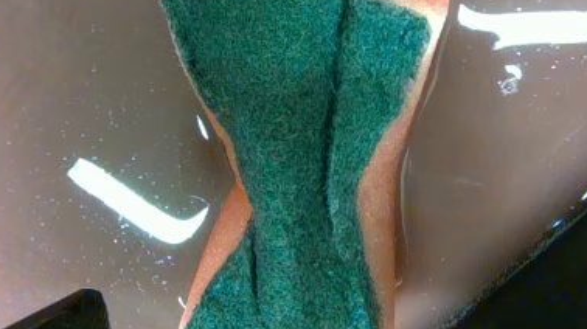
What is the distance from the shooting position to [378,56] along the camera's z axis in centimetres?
8.6

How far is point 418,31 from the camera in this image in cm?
8.3

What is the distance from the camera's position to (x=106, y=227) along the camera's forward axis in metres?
0.136

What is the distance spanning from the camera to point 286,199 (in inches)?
3.94

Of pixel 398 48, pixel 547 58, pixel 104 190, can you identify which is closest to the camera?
pixel 398 48

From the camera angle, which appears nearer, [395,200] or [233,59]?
[233,59]

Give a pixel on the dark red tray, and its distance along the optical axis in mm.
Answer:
[13,92], 122 mm

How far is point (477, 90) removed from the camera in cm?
11.0

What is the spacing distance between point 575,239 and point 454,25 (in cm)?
6.1

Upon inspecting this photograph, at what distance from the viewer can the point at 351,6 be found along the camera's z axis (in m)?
0.082

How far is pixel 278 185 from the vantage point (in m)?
0.099

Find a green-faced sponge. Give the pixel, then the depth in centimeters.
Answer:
(298, 171), 9.7 centimeters

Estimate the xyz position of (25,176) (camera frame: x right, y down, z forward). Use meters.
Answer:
(-0.065, 0.003, 0.132)

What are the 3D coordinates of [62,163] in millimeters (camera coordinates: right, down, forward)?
(-55, 0, 129)

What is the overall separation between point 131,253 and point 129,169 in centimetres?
2.5

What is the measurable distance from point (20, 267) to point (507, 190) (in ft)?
0.421

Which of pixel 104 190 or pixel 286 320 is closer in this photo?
pixel 286 320

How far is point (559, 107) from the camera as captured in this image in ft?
0.360
